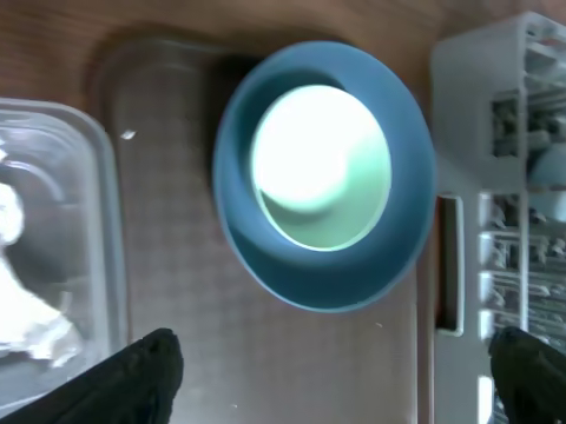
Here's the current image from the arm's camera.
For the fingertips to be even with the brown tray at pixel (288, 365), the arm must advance 16 cm.
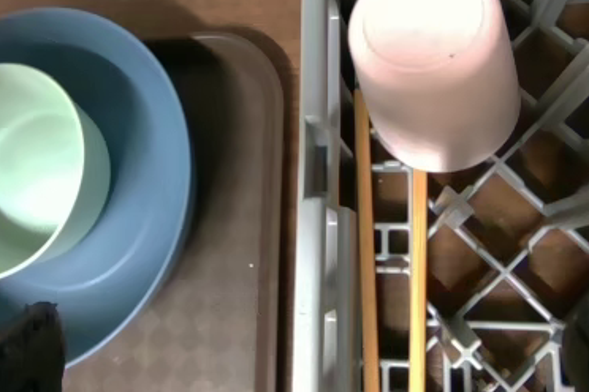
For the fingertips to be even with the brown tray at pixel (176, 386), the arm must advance 13 cm.
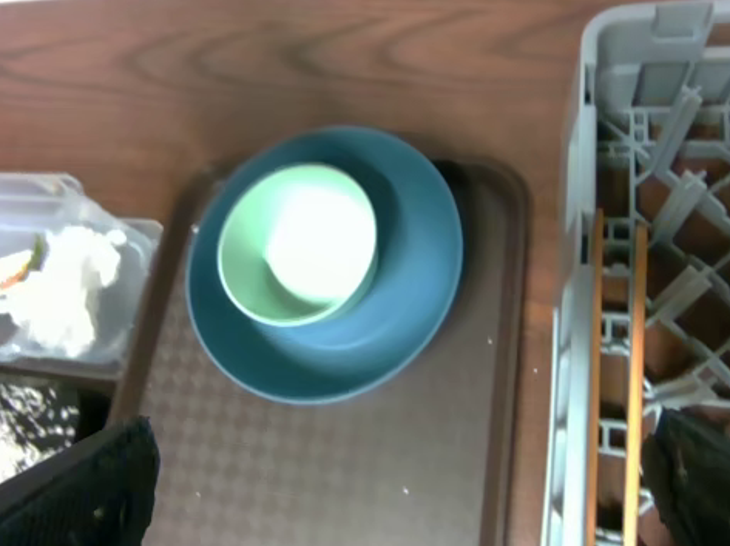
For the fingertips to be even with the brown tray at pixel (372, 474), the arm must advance 18 cm.
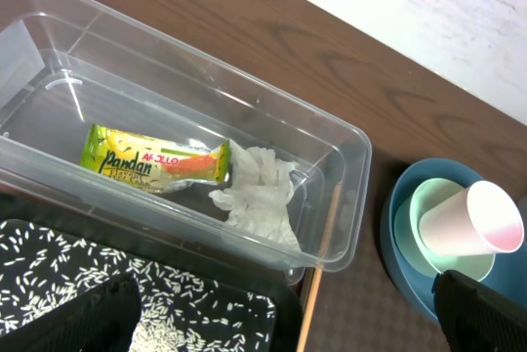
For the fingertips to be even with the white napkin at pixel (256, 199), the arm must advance 18 cm.
